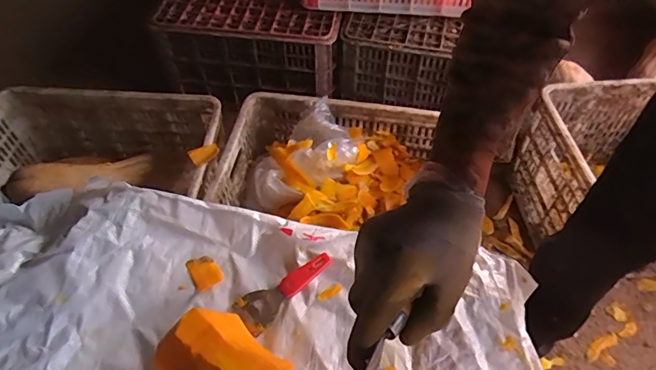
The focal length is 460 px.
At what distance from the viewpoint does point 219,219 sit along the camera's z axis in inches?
27.43

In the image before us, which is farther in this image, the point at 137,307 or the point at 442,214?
the point at 137,307

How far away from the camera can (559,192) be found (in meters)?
1.012

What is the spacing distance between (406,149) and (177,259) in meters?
0.651

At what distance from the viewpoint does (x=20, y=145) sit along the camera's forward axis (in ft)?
3.491

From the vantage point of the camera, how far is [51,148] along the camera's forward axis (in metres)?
1.169

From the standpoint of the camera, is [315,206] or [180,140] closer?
[315,206]

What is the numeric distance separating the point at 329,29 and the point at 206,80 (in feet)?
1.370

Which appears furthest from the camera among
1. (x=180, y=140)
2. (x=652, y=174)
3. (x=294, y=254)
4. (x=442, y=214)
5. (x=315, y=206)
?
(x=180, y=140)

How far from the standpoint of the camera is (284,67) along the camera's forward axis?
1.304m

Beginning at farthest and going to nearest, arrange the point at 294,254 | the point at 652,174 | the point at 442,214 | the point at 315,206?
the point at 315,206 → the point at 294,254 → the point at 652,174 → the point at 442,214

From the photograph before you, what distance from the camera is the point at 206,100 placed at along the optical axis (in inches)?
41.01

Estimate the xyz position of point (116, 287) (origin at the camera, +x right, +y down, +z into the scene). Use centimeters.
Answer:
(-28.4, 13.8, 61.6)

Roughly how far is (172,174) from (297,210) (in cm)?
29.2

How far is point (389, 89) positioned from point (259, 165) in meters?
0.449

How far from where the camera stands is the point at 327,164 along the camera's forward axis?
1.039 metres

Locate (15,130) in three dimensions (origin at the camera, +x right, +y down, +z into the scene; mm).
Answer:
(-698, -121, 1021)

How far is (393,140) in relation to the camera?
1.111 metres

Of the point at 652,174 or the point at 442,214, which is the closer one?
the point at 442,214

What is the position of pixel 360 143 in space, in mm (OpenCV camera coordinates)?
(75, -96, 1067)

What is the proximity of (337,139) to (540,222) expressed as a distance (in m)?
0.528

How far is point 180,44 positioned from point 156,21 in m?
0.084

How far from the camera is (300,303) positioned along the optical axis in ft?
2.126
